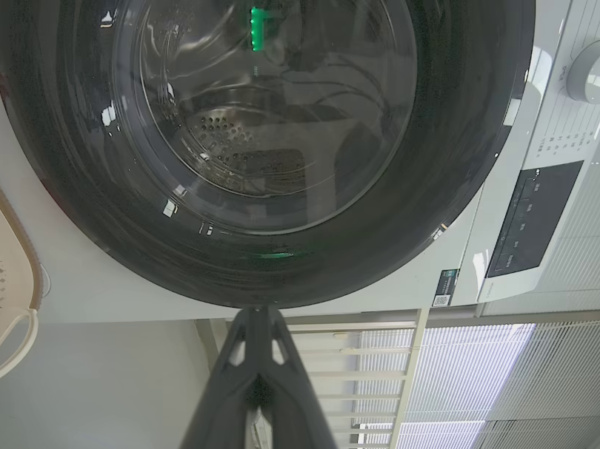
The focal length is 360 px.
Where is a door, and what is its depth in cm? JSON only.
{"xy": [80, 215], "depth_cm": 40.5}
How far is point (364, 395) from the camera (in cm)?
182.6
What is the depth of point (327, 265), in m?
0.431
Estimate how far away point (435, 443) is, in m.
1.968
